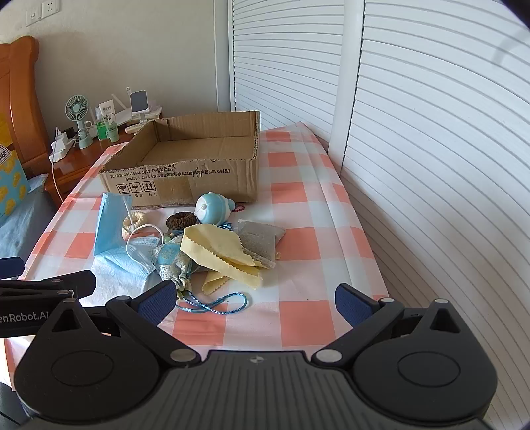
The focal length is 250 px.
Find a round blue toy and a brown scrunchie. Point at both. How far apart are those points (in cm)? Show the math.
Round blue toy: pixel (214, 208), depth ~ 31.3 cm
Brown scrunchie: pixel (181, 220), depth ~ 31.4 cm
Gap in the image plane ~ 4.7 cm
Depth gap = 31.4 - 31.3 = 0.1 cm
Distance = sqrt(gap in the image plane**2 + depth gap**2) = sqrt(4.7**2 + 0.1**2) = 4.7 cm
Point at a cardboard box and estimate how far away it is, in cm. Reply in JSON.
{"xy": [170, 178], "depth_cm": 33.2}
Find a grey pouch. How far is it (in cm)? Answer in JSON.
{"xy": [260, 237], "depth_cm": 28.4}
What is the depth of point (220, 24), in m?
0.789
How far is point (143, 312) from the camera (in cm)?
9.8
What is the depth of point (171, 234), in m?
0.302
